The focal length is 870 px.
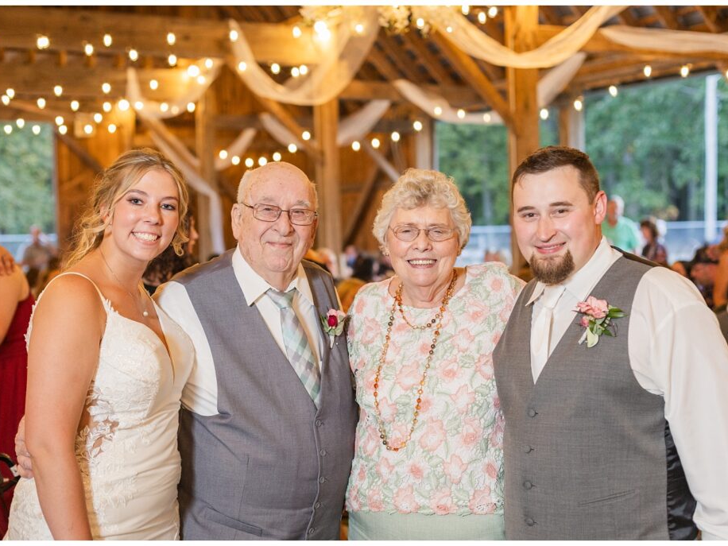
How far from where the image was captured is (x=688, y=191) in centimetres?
2068

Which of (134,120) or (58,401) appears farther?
(134,120)

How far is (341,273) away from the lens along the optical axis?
10280 mm

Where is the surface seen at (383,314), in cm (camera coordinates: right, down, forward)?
(6, 12, 258)

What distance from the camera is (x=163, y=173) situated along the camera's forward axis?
2.23 metres

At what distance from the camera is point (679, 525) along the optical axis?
6.65 ft

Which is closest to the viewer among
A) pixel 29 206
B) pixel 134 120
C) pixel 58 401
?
pixel 58 401

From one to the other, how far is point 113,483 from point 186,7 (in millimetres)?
14249

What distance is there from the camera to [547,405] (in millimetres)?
2041

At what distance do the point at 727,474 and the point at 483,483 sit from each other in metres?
0.66

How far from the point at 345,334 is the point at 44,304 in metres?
0.94

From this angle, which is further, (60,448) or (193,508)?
(193,508)

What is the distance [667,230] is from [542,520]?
17259mm

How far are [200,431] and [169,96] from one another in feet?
29.1

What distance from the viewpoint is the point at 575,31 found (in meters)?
6.43

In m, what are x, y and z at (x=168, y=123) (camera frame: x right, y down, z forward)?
(-3.53, -2.69, 15.59)

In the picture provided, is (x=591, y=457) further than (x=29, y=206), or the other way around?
(x=29, y=206)

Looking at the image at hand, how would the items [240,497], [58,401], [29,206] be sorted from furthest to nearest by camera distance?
[29,206] → [240,497] → [58,401]

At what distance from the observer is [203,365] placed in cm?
236

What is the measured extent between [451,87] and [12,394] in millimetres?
10297

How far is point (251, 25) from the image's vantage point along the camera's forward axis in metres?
9.19

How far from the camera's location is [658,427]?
6.49 ft

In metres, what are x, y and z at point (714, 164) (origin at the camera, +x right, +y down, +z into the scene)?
(7.21, -2.24, 17.86)
